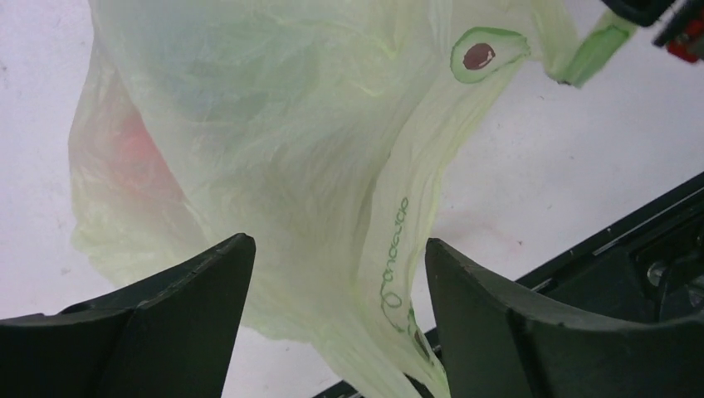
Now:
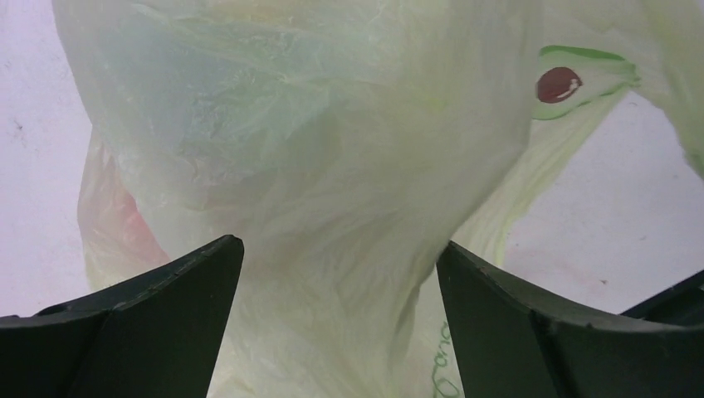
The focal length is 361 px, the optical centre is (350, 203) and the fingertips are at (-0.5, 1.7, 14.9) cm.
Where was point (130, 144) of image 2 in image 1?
[143, 67]
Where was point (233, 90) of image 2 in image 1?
[239, 24]
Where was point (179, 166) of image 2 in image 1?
[187, 85]
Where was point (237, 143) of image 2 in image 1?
[238, 66]
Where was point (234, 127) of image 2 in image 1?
[238, 53]
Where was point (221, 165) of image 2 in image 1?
[223, 85]
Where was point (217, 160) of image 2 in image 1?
[220, 81]
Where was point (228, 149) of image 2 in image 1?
[231, 71]
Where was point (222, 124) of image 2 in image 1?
[228, 50]
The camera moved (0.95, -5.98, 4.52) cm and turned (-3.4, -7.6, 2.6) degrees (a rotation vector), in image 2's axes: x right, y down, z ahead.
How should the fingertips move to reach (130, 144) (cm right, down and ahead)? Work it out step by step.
In image 1: (143, 67)
Lens distortion: small
Without the rotation = (143, 67) rotated by (3.4, 7.6, -2.6) degrees = (193, 60)
Parallax in y = 60 - 144 = -84 px
Pixels from centre = 60 - 203 = -143 px
Depth = (focal length * move down - pixels from centre * move ahead) / parallax = (361 * (-5.98) - (-143) * 4.52) / (-84) = (-2158.78 - (-646.36)) / (-84) = -1512.42 / (-84) = 18.0 cm
Right of the camera = (x - centre x) * depth / focal length = (130 - 350) * 18.0 / 361 = -11.0 cm
Down from the camera = (y - centre y) * depth / focal length = (144 - 203) * 18.0 / 361 = -2.9 cm
From the fingertips = (right, down, depth) - fingertips = (-11.0, -2.9, 18.0) - (-0.5, 1.7, 14.9) = (-10.5, -4.6, 3.1) cm
Is that point where the fingertips would close? no
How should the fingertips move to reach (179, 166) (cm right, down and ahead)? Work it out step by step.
In image 1: (187, 85)
Lens distortion: small
Without the rotation = (187, 85) rotated by (3.4, 7.6, -2.6) degrees = (234, 74)
Parallax in y = 74 - 166 = -92 px
Pixels from centre = 74 - 203 = -129 px
Depth = (focal length * move down - pixels from centre * move ahead) / parallax = (361 * (-5.98) - (-129) * 4.52) / (-92) = (-2158.78 - (-583.08)) / (-92) = -1575.7 / (-92) = 17.1 cm
Right of the camera = (x - centre x) * depth / focal length = (179 - 350) * 17.1 / 361 = -8.1 cm
Down from the camera = (y - centre y) * depth / focal length = (166 - 203) * 17.1 / 361 = -1.8 cm
From the fingertips = (right, down, depth) - fingertips = (-8.1, -1.8, 17.1) - (-0.5, 1.7, 14.9) = (-7.6, -3.5, 2.2) cm
Is that point where the fingertips would close? no
